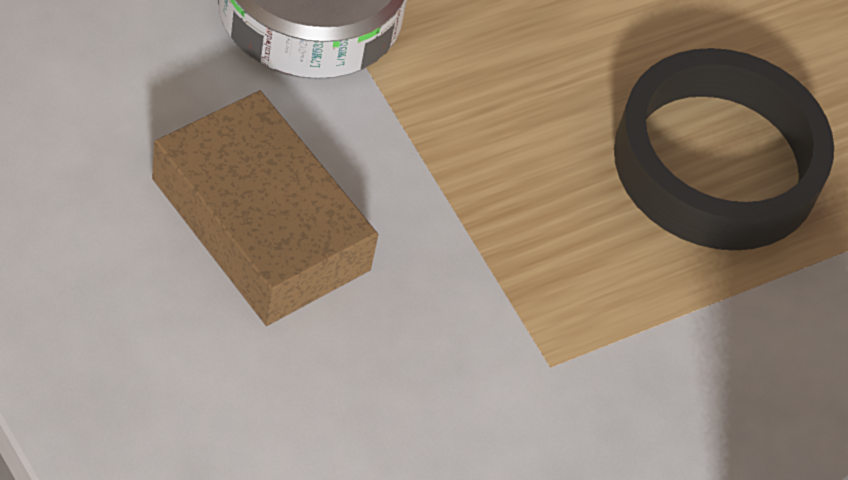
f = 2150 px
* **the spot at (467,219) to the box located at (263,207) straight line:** 9.7 cm
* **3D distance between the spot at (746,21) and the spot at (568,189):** 14.0 cm
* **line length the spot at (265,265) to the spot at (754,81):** 25.3 cm
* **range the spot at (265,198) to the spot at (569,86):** 17.1 cm
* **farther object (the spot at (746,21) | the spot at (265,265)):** The spot at (746,21)
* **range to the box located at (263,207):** 89.0 cm
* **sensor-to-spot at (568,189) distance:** 95.3 cm
